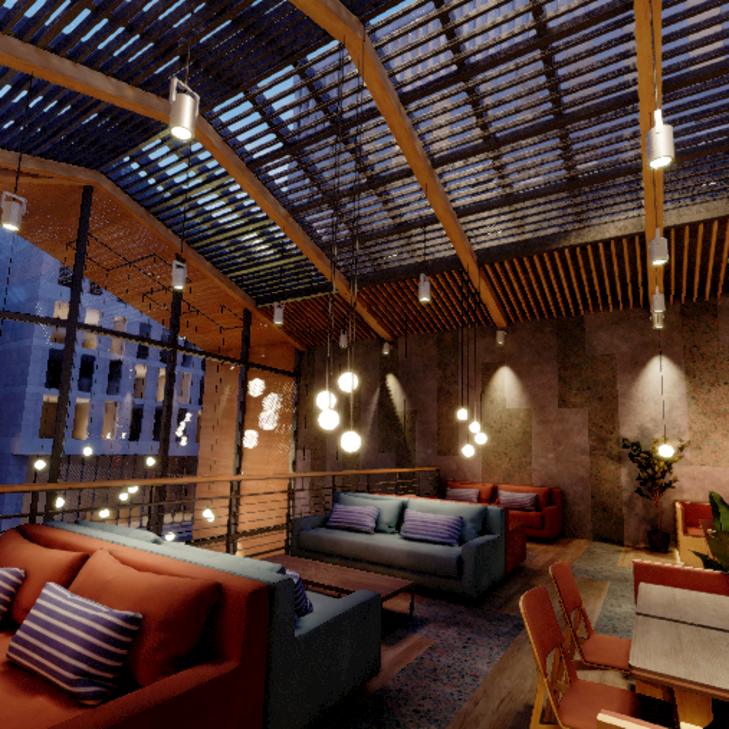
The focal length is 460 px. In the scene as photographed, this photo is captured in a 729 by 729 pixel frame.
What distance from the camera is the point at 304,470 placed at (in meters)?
12.0

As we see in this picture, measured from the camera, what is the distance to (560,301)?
890cm

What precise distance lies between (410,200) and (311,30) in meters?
2.74

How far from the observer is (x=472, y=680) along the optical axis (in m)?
3.00

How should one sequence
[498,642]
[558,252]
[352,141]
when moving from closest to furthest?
[498,642], [352,141], [558,252]

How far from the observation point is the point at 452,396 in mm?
10244

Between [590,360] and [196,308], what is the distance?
31.0 ft

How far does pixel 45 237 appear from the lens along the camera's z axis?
34.0 ft

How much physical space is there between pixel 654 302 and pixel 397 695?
6.27 m

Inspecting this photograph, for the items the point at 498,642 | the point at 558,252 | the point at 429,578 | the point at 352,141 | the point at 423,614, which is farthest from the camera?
the point at 558,252

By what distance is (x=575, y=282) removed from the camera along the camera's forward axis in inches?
329

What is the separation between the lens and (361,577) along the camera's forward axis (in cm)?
417

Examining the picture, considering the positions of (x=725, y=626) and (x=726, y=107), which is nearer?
(x=725, y=626)

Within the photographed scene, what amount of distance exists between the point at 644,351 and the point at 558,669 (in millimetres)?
7710

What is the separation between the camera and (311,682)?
224 cm

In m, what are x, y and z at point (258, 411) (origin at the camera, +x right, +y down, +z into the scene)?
(-3.12, 1.41, 13.20)

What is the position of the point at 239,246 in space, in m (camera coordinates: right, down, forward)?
(-2.62, -2.43, 9.57)

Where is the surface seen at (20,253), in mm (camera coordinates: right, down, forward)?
(-23732, -7565, 30980)

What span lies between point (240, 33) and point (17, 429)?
101 feet

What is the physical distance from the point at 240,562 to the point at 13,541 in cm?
152

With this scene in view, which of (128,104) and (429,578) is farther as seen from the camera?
(128,104)

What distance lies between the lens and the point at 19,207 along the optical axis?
4.52 meters

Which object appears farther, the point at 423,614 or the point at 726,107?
the point at 726,107
